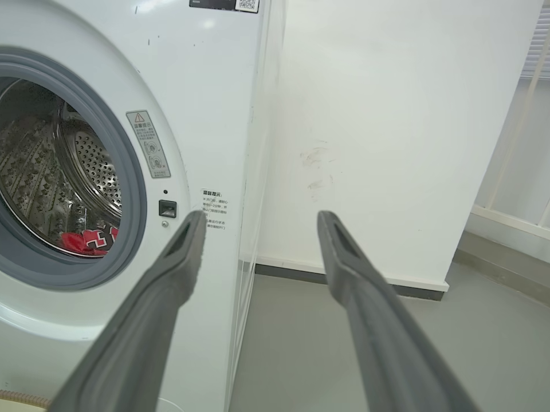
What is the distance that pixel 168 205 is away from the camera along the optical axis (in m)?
0.354

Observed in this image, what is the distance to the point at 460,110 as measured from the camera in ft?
2.758

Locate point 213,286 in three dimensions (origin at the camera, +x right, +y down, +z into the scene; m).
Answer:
(-0.082, 0.108, 0.371)

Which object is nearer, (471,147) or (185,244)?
(185,244)

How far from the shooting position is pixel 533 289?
1.152m

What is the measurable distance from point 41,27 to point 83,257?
37.3 centimetres

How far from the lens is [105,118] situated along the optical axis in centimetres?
31.9

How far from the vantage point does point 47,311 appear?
0.435 metres

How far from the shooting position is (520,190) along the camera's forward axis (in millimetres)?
1315

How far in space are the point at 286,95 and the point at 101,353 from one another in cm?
88.5

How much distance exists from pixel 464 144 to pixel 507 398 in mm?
691

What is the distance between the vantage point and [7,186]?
571 mm

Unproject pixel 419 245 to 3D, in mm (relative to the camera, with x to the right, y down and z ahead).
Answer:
(490, 136, 989)

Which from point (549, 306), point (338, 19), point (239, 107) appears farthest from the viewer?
point (549, 306)

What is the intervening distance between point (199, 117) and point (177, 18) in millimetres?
95

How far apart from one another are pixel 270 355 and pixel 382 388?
0.770 m

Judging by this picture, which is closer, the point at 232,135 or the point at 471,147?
the point at 232,135

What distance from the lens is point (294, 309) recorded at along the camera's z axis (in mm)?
917

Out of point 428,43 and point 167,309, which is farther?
point 428,43

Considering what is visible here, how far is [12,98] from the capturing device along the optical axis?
0.443 m

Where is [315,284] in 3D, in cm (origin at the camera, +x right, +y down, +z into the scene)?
(14.7, 29.1, 105.4)

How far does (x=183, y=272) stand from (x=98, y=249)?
0.531 m

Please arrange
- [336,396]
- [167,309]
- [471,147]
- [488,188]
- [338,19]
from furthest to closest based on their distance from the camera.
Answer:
[488,188]
[471,147]
[338,19]
[336,396]
[167,309]
